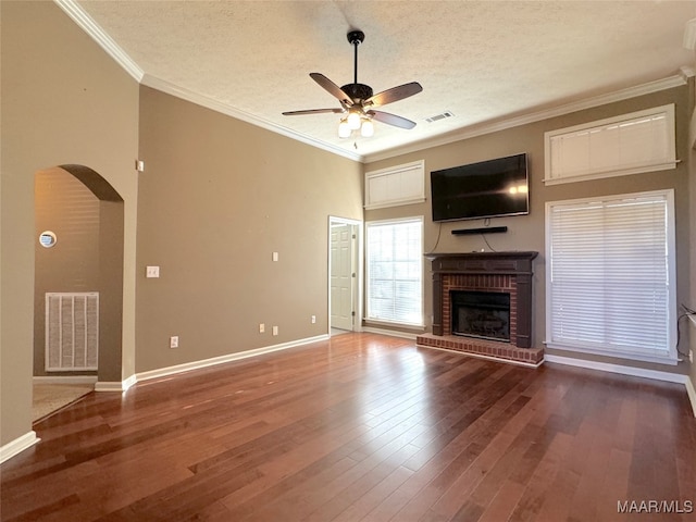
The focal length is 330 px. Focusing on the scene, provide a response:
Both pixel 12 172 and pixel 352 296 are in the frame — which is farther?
pixel 352 296

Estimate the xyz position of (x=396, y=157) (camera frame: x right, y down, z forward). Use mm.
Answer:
(906, -1945, 6168)

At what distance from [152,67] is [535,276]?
17.4 ft

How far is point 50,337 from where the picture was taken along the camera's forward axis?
3.55m

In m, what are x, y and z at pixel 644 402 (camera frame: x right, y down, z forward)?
(2.79, 1.34, 3.10)

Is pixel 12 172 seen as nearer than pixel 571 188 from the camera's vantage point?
Yes

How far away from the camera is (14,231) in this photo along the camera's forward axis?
222cm

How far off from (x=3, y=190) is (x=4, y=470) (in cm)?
176

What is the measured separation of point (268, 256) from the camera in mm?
4918

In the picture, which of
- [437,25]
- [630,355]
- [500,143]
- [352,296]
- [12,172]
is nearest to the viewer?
[12,172]

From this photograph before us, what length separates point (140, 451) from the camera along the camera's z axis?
7.45 ft

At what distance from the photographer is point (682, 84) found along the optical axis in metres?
3.65

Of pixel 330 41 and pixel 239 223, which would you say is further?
pixel 239 223

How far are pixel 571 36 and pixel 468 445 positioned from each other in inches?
142

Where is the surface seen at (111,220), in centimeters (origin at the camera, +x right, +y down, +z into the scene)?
(-244, -42, 340)

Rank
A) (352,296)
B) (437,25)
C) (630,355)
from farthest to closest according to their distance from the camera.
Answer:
1. (352,296)
2. (630,355)
3. (437,25)

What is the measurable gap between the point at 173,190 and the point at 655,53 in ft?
17.3

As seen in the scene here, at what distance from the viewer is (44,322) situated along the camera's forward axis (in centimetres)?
356

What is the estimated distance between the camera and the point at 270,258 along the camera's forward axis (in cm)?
495

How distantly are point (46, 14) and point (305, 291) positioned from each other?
4.10 metres

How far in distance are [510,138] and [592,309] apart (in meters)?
2.60

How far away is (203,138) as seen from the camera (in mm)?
4184

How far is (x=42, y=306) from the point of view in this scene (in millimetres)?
3562
